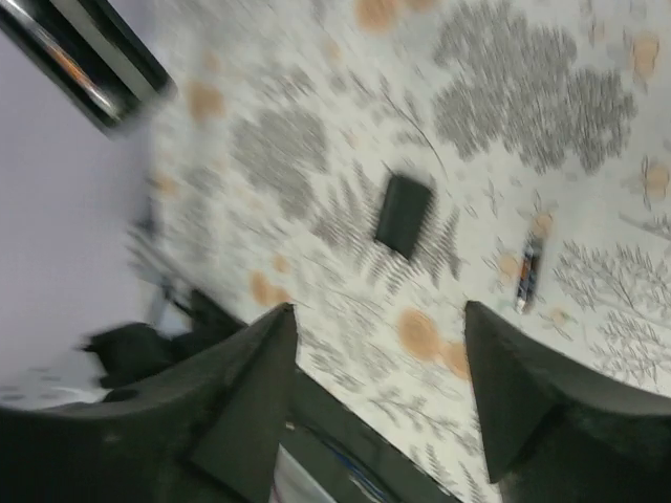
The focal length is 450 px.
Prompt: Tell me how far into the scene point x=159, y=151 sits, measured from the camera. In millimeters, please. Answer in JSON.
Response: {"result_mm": 658}

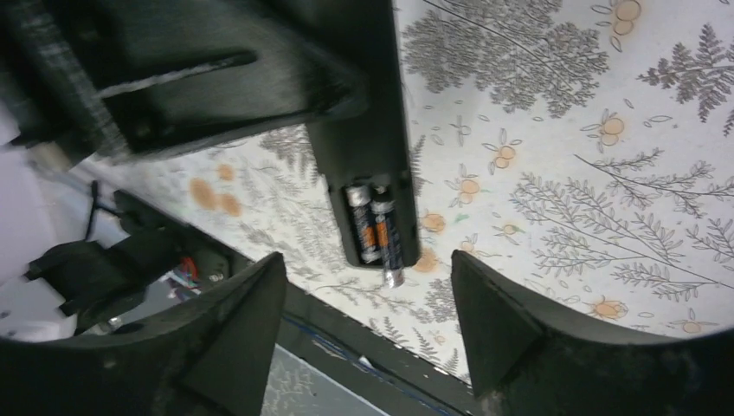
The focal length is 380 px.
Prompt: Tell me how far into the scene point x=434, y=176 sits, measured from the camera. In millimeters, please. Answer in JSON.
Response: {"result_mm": 280}

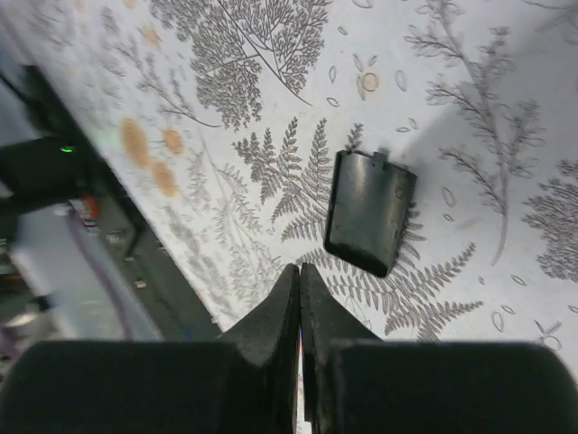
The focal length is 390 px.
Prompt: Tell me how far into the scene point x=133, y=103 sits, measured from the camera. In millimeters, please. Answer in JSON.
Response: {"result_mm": 293}

